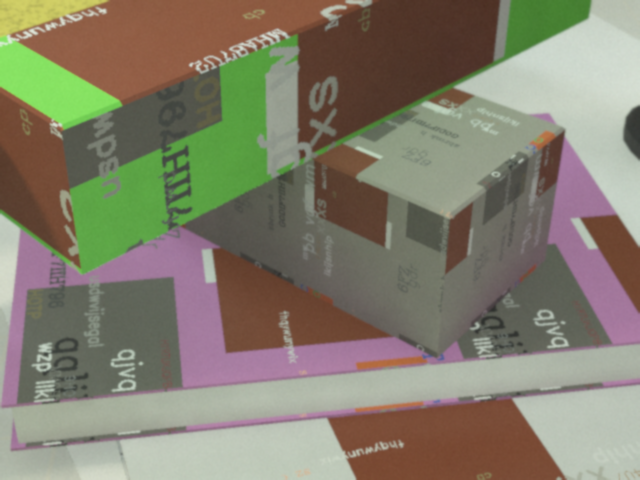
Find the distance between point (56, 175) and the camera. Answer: approx. 22.5 centimeters
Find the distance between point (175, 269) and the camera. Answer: approx. 31.5 centimeters
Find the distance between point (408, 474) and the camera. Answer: approx. 27.3 centimeters
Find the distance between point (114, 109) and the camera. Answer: approx. 22.3 centimeters
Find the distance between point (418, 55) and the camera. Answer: approx. 29.0 centimeters
